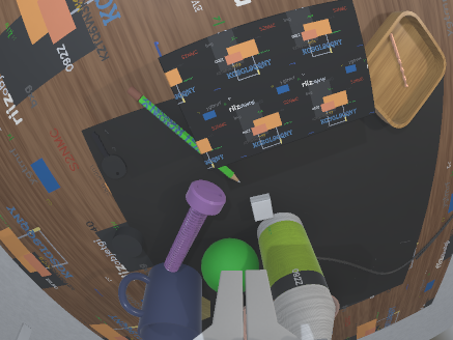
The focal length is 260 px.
How close are the fingertips to the box at x=272, y=81, distance-wise? Roughly is fine. Reply in plain English.
Answer:
Approximately 12 centimeters.
How close are the fingertips to the drill bit, distance-wise? Roughly is fine. Reply in plain English.
Answer:
Approximately 25 centimeters.
How close are the fingertips to the tray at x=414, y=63, distance-wise? Roughly is fine. Reply in plain English.
Answer:
Approximately 27 centimeters.
